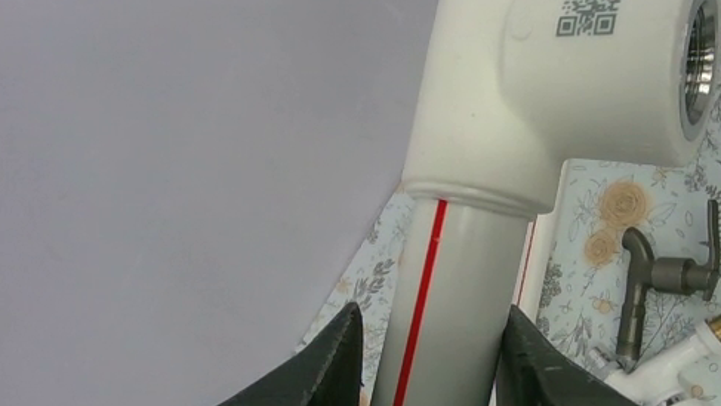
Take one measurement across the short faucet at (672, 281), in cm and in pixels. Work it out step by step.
True span ≈ 6.6 cm
Endpoints: (627, 279), (716, 284)
Span in the image = √((716 − 627)² + (284 − 279)²) = 89 px
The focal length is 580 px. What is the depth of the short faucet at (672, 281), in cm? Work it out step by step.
Distance from the camera = focal length × true span ÷ span in the image = 580 × 6.6 ÷ 89 = 43.0 cm
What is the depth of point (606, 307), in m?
0.496
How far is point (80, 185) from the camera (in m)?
0.462
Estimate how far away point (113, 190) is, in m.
0.482
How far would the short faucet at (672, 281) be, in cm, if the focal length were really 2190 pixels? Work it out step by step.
Distance from the camera = focal length × true span ÷ span in the image = 2190 × 6.6 ÷ 89 = 162.4 cm
